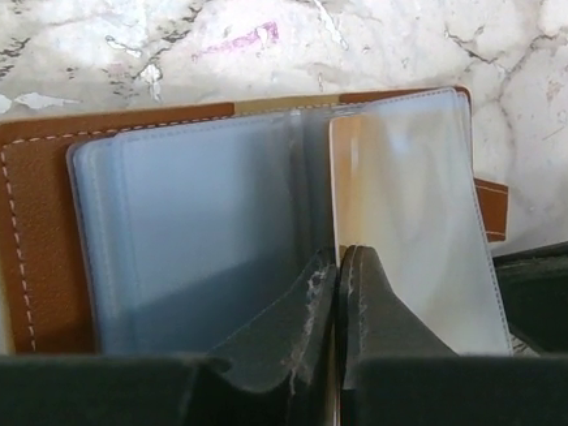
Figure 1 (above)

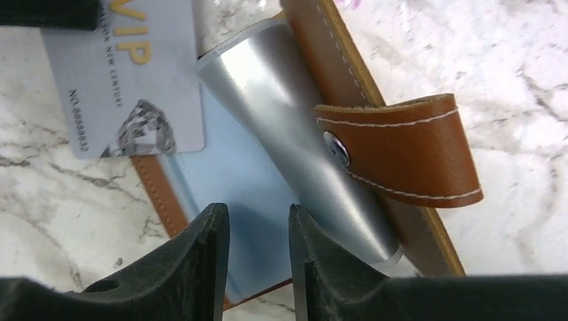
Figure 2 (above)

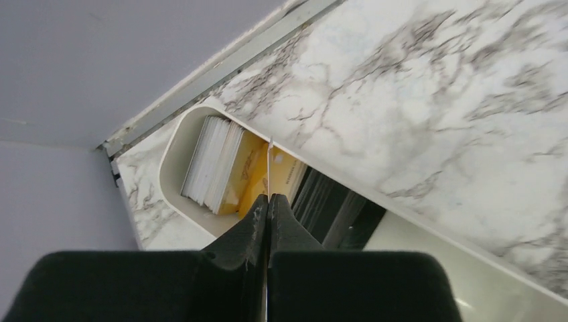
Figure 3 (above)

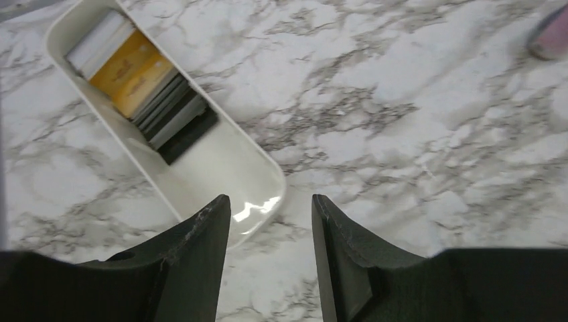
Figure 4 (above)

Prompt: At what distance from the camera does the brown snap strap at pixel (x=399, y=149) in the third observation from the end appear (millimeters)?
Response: about 99 millimeters

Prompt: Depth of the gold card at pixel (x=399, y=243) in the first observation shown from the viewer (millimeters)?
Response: about 163 millimeters

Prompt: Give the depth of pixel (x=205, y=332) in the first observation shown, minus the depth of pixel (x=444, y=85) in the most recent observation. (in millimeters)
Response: -214 millimeters

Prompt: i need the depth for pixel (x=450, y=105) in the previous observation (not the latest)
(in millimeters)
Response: about 260 millimeters

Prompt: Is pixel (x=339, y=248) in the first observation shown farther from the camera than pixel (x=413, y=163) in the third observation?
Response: no

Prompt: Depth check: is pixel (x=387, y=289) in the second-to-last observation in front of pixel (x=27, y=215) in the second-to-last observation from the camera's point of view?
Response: yes

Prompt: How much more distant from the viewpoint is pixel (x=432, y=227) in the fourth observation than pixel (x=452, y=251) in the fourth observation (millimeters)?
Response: about 280 millimeters

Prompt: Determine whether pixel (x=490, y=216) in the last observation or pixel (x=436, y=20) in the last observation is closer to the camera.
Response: pixel (x=490, y=216) in the last observation

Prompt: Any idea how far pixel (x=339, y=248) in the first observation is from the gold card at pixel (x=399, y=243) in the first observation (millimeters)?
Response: about 30 millimeters

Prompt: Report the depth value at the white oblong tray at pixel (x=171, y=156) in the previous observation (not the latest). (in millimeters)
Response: about 276 millimeters

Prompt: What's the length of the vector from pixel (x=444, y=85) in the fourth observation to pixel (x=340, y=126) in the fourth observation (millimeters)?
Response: about 134 millimeters

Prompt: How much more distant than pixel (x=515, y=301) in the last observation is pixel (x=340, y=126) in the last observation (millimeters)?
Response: about 320 millimeters

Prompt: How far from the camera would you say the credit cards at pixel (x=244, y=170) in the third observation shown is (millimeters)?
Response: about 281 millimeters

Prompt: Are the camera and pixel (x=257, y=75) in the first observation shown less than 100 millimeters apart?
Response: no

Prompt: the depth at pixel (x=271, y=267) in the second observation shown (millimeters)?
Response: about 161 millimeters

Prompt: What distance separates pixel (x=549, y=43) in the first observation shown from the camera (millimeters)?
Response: about 221 millimeters

